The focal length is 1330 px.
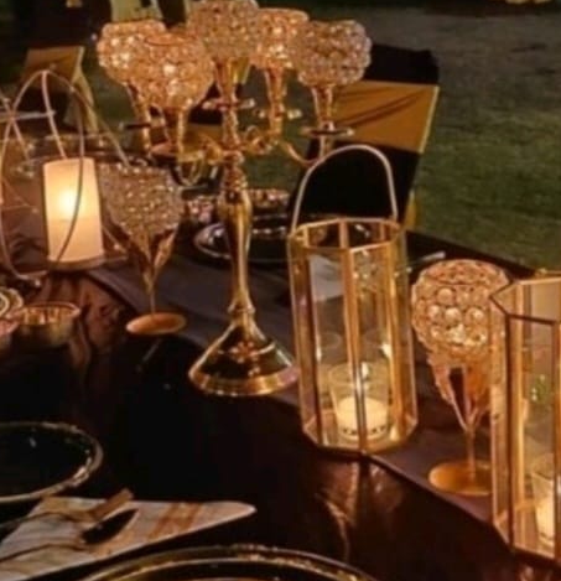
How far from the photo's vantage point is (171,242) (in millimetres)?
1481

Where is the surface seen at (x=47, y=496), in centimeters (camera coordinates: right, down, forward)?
(-19, 17, 107)

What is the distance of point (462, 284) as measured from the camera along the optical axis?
3.41 feet

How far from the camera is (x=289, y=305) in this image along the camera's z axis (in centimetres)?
159

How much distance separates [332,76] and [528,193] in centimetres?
294

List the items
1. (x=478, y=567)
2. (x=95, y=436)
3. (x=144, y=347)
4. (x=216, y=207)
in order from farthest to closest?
(x=216, y=207), (x=144, y=347), (x=95, y=436), (x=478, y=567)

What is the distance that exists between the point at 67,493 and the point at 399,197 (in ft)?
4.41

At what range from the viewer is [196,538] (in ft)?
3.29

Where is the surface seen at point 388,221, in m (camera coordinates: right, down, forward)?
(0.10, -0.06, 1.19)

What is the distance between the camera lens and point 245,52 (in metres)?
1.32

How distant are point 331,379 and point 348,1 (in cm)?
964

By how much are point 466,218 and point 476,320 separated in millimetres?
3001

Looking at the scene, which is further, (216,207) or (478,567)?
(216,207)

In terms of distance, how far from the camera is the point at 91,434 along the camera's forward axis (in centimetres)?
122

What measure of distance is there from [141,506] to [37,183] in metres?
0.93

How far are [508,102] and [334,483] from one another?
494 cm

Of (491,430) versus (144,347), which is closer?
(491,430)

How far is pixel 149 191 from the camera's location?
1.37 m

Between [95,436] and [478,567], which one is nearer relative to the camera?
[478,567]

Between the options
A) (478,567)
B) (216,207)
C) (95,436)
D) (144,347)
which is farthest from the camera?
(216,207)

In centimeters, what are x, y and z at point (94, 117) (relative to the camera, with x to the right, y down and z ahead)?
(-29, -27, 209)

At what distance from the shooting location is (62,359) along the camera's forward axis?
1425mm

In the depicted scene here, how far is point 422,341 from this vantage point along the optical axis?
1.07 metres
